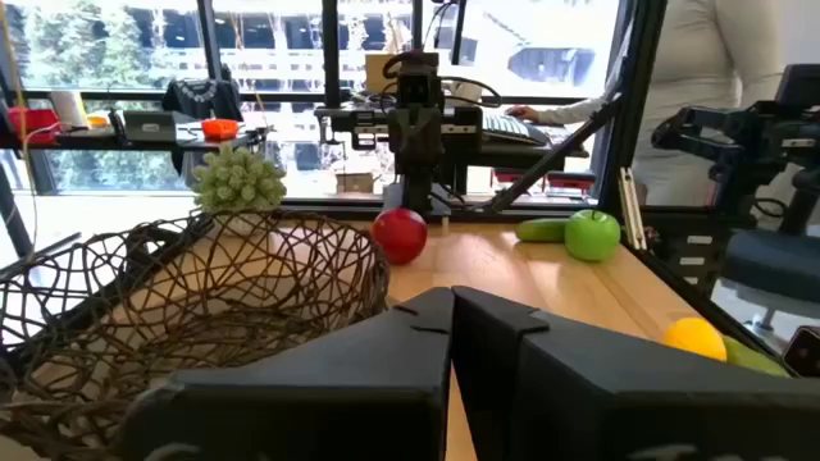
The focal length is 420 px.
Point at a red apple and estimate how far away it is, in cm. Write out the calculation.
Location: (400, 226)
Edge pixels: (386, 210), (416, 256)
Span in the image = √((416 − 386)² + (256 − 210)²) = 55 px
Physical span ≈ 8.1 cm
Distance = focal length × physical span ÷ span in the image = 420 × 8.1 ÷ 55 = 61.9 cm
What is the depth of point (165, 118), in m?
2.092
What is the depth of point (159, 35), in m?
2.848
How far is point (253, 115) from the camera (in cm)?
308.3
